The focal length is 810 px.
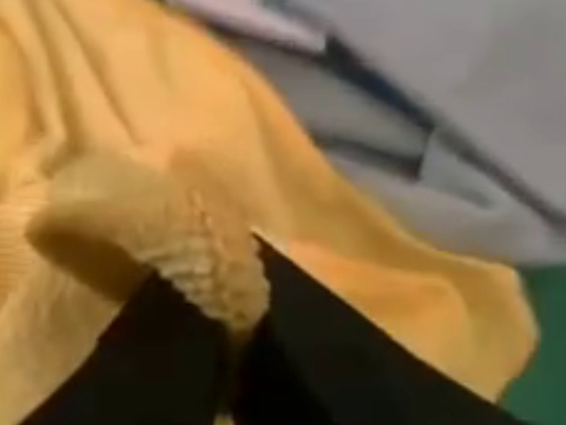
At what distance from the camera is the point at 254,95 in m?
0.220

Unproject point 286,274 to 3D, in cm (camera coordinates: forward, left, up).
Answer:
(9.3, 0.0, -0.7)

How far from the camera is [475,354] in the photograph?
0.227 metres

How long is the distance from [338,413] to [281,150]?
158 mm

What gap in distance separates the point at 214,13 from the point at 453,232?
0.092 m

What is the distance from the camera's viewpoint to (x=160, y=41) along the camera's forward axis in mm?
222

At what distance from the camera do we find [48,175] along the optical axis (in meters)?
0.195

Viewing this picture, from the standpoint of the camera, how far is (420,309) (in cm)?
22.3

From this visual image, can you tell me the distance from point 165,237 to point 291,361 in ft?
0.091

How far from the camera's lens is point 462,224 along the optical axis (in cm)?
22.7

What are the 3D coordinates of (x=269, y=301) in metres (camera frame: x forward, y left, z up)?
(0.086, 0.002, -0.009)

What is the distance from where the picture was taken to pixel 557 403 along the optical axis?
25.0 centimetres

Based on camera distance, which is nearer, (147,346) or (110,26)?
(147,346)

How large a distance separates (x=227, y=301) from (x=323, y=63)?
0.550 feet

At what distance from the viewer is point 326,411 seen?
65 millimetres

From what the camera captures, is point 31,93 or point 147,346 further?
point 31,93

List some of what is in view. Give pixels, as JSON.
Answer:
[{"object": "yellow towel", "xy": [157, 232]}]

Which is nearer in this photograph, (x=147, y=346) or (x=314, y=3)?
(x=147, y=346)
